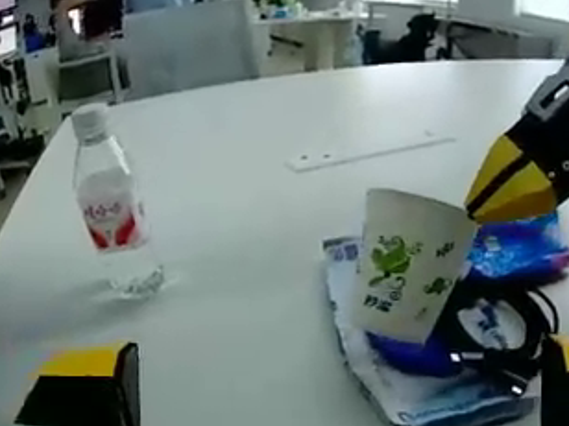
- Is the 0.025 meters opening of the gripper too small for the white paper cup at (418, 262)? True or false?
- True.
- To get the white strip at (370, 153) to the white paper cup at (418, 262), which way does it have to go in the frame: down or up?
- Down.
- From the camera's point of view, does the white paper cup at (418, 262) need to move closer or farther to get to the white strip at (370, 153)?
- Farther.
